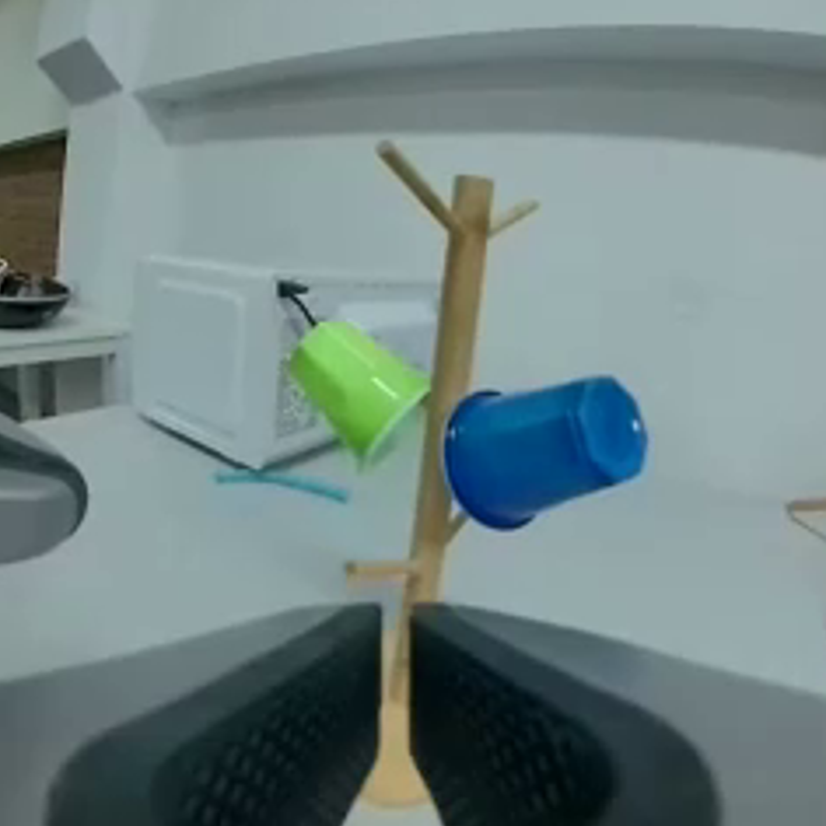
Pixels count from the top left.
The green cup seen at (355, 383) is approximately 5 centimeters in width.
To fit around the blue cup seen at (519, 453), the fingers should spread 5 centimeters.
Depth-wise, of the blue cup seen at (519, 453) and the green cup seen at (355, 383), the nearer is the blue cup.
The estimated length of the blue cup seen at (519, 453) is 9 centimeters.
